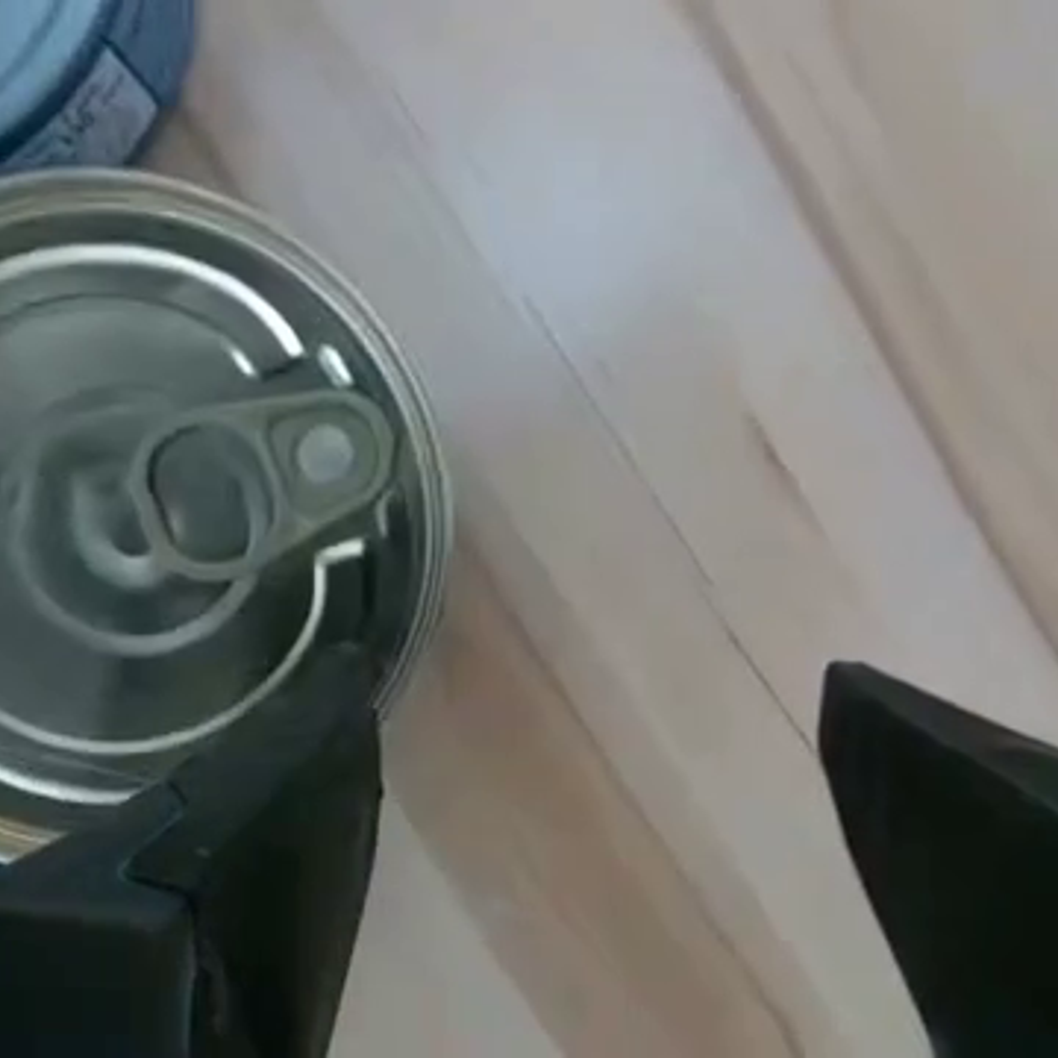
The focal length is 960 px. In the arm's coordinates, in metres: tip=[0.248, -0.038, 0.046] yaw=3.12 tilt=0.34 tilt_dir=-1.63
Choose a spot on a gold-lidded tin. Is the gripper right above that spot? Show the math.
Gold-lidded tin: pixel (95, 486)
Where the gripper would land: (574, 640)
Error right in the image ≈ -0.063 m
Error up in the image ≈ 0.025 m
Image right, in the arm's axes = (cos(yaw), sin(yaw)) = (cos(3.12), sin(3.12)) = (-1.000, 0.022)
Image up, in the arm's axes = (-sin(yaw), cos(yaw)) = (-0.022, -1.000)
Move = error right * image right + error up * image up = -0.063 * (-1.000, 0.022) + 0.025 * (-0.022, -1.000) = (0.062, -0.026) m
New position = tip + move = (0.248, -0.038) + (0.062, -0.026) = (0.310, -0.064) m
Distance to move = sqrt(0.062^2 + (-0.026)^2) = 0.067 m
Lined up (within 0.02 m)? 0.067 >= 0.02, so no
